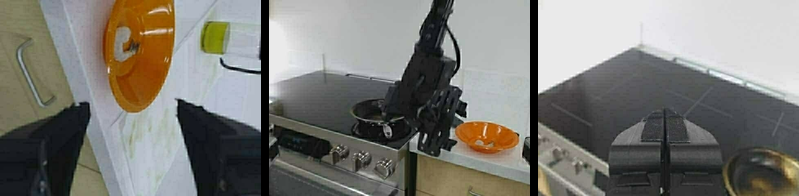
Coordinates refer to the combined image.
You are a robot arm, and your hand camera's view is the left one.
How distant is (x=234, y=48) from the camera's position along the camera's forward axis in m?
0.627

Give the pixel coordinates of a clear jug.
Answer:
[240,39]

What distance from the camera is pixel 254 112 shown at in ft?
3.162

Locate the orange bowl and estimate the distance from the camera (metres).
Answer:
(140, 61), 0.407 metres

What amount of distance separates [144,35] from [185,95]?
0.274 metres

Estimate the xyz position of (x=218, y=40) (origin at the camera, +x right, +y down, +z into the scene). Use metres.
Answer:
(0.185, -0.124, 0.639)

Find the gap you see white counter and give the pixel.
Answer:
(150, 138)

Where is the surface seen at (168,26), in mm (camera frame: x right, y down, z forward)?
(39, -96, 392)

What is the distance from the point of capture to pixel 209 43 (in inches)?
25.77

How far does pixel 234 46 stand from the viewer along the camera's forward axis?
2.053 feet

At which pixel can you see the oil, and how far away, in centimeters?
[216,38], 64.1 centimeters

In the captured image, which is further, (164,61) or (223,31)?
(223,31)

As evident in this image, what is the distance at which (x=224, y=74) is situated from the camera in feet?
3.083

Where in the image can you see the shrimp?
(120,43)

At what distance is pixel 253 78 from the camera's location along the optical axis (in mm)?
904

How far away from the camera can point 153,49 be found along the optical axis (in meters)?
0.405

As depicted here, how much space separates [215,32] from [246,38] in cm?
7.4

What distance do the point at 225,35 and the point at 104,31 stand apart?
0.401 m

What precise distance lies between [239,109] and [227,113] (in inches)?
2.05

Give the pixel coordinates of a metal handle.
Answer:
(28, 75)

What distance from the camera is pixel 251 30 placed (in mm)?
607
